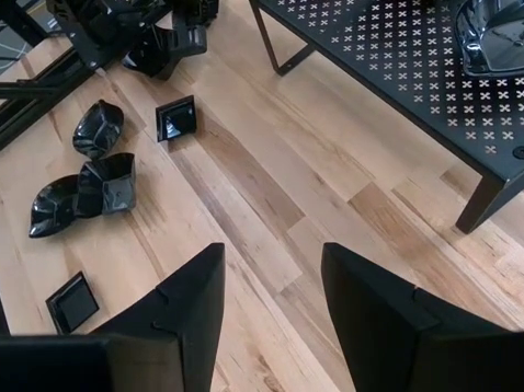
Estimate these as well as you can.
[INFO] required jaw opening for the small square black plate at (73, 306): 59 mm
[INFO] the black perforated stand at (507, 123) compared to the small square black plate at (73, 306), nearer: the black perforated stand
